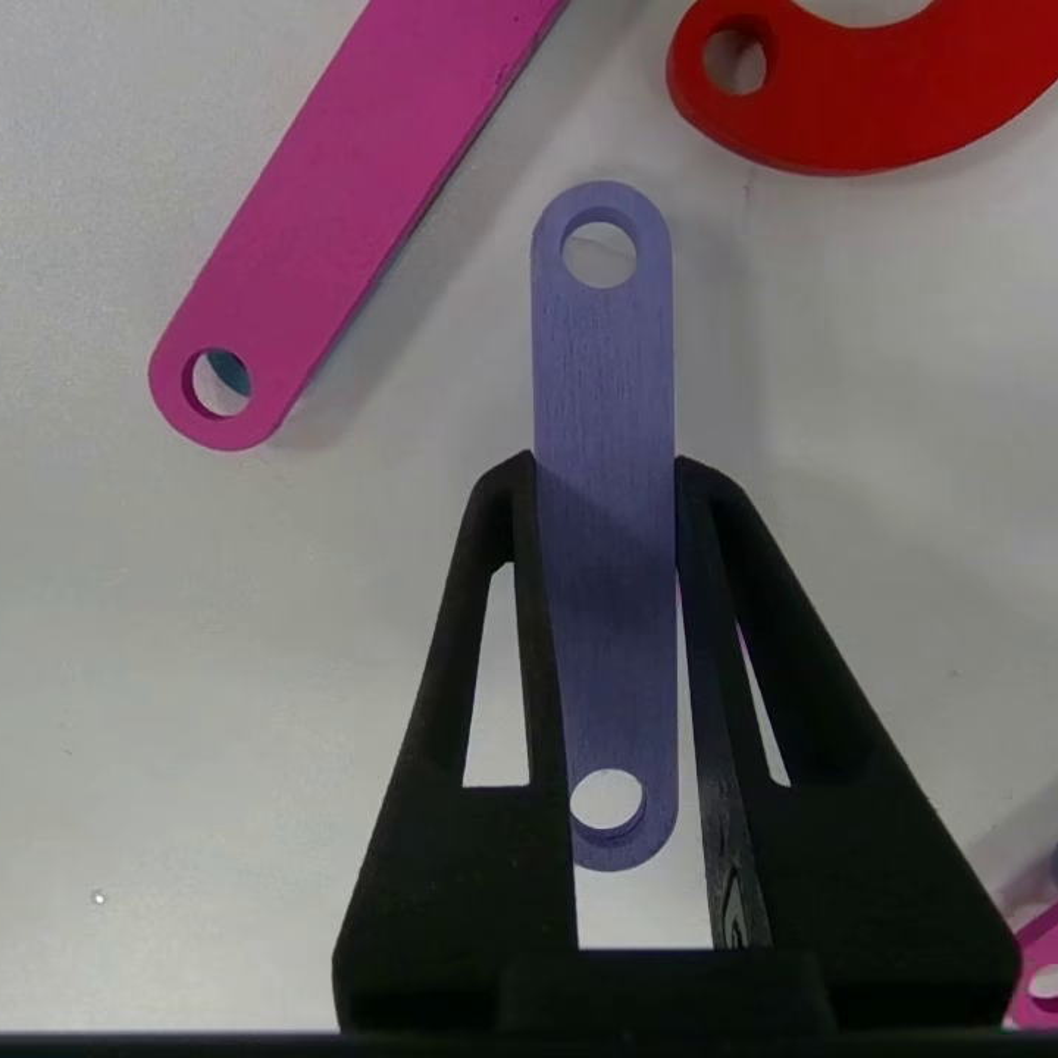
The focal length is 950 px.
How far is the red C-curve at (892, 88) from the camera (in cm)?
12.5
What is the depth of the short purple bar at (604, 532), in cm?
12.0
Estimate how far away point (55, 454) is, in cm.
14.4
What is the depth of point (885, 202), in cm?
13.5
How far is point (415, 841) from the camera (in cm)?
7.6
